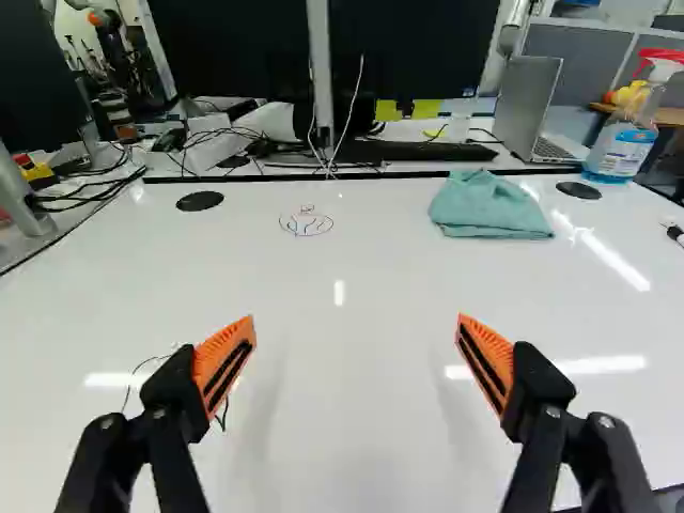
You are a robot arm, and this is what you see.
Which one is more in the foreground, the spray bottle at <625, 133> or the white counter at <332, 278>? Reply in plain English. The nearer to the camera, of the spray bottle at <625, 133> and the white counter at <332, 278>, is the white counter.
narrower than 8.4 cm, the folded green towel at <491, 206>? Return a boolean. false
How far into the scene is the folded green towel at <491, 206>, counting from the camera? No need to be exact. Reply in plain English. Looking through the camera, the folded green towel at <491, 206> is about 44 cm away.
